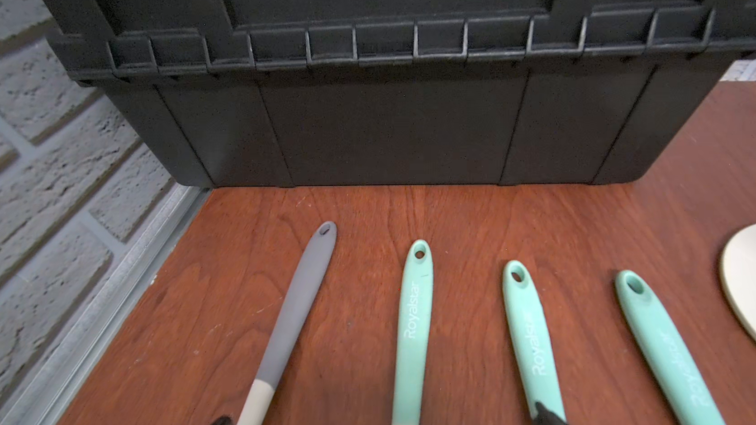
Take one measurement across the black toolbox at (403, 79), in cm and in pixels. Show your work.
Actual size ≈ 37.9 cm
Endpoints: (73, 79), (718, 79)
Apparent size = 718 − 73 = 645 px
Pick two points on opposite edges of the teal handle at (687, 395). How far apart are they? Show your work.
Actual size ≈ 1.8 cm
Endpoints: (670, 404), (706, 386)
Apparent size = √((706 − 670)² + (404 − 386)²) = 40 px
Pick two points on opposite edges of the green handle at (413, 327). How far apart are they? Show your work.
Actual size ≈ 10.7 cm
Endpoints: (406, 424), (420, 239)
Apparent size = √((420 − 406)² + (424 − 239)²) = 186 px
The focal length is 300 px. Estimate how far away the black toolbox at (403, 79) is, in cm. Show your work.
Distance = focal length × actual size ÷ apparent size = 300 × 37.9 ÷ 645 = 17.6 cm
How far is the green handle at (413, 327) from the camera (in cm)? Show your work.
Distance = focal length × actual size ÷ apparent size = 300 × 10.7 ÷ 186 = 17.3 cm
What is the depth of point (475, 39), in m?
0.158
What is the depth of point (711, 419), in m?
0.135
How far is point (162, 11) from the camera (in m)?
0.167
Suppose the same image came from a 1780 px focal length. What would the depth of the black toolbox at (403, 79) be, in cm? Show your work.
Distance = focal length × actual size ÷ apparent size = 1780 × 37.9 ÷ 645 = 104.6 cm
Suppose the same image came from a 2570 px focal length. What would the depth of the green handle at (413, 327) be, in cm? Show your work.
Distance = focal length × actual size ÷ apparent size = 2570 × 10.7 ÷ 186 = 147.8 cm
